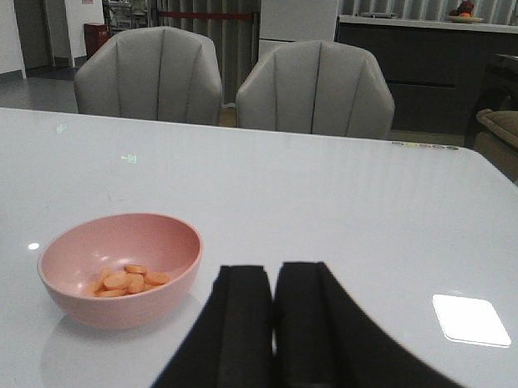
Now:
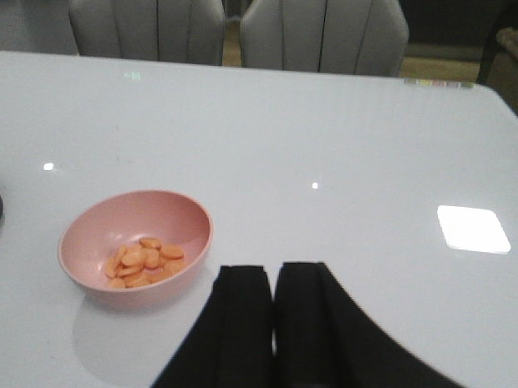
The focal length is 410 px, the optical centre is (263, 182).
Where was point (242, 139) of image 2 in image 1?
[236, 184]
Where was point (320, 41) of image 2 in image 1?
[311, 113]
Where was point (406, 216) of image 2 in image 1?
[402, 254]
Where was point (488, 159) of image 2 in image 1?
[480, 207]
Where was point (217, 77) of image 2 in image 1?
[213, 133]
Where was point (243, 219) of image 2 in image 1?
[234, 251]
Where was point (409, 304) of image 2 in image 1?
[411, 336]
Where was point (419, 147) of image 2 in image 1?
[411, 195]
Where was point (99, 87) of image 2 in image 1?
[97, 138]
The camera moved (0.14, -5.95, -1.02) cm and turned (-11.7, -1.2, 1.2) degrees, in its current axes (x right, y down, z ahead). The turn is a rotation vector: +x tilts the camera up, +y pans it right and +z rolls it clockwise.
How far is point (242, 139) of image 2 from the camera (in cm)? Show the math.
In image 1: (236, 184)
Lens distortion: small
With the camera's turn undone = (236, 184) rotated by (11.7, 1.2, -1.2) degrees = (243, 100)
Disparity in y = 100 − 139 = -39 px
Pixels from centre = 100 − 182 = -82 px
Depth = (focal length × move down − pixels from centre × move ahead) ÷ disparity = (410 × (-5.95) − (-82) × (-1.02)) ÷ (-39) = (-2439.5 − 83.64) ÷ (-39) = -2523.14 ÷ (-39) = 64.7 cm
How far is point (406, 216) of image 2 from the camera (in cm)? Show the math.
In image 1: (402, 254)
Lens distortion: small
With the camera's turn undone = (402, 254) rotated by (11.7, 1.2, -1.2) degrees = (410, 167)
Disparity in y = 167 − 216 = -49 px
Pixels from centre = 167 − 182 = -15 px
Depth = (focal length × move down − pixels from centre × move ahead) ÷ disparity = (410 × (-5.95) − (-15) × (-1.02)) ÷ (-49) = (-2439.5 − 15.3) ÷ (-49) = -2454.8 ÷ (-49) = 50.1 cm
